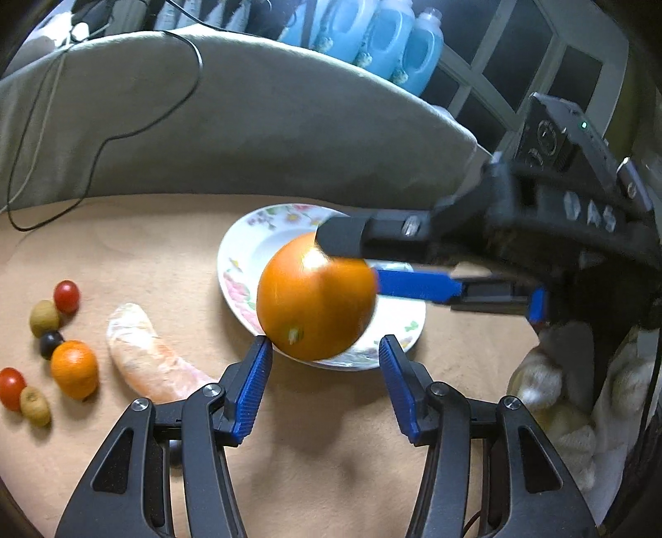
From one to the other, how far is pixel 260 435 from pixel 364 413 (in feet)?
0.240

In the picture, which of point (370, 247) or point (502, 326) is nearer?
point (370, 247)

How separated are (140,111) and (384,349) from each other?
293 mm

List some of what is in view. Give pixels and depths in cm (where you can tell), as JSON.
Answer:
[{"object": "white cable", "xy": [41, 136]}, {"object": "cushion stand blue detergent bottles", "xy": [384, 37]}, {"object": "black cable", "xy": [128, 135]}, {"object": "large grey cushion", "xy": [269, 137], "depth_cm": 24.9}]

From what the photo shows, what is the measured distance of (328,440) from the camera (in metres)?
0.139

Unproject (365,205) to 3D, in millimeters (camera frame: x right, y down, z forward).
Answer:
(60, -107, 382)

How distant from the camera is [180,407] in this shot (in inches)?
2.63

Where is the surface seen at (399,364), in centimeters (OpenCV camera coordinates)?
(2.8, 3.4, 9.1)

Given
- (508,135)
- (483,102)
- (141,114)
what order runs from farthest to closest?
(508,135), (483,102), (141,114)

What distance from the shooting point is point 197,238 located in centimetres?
21.9

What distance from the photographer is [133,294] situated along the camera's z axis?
15.5 centimetres

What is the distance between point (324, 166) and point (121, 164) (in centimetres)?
24.9

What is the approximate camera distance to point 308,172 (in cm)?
30.6

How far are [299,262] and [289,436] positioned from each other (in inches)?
4.30

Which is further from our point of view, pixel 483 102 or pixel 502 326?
pixel 483 102

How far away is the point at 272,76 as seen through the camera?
0.196 m

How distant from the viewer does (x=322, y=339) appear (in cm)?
10.1

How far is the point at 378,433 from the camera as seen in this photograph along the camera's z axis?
14.9 centimetres
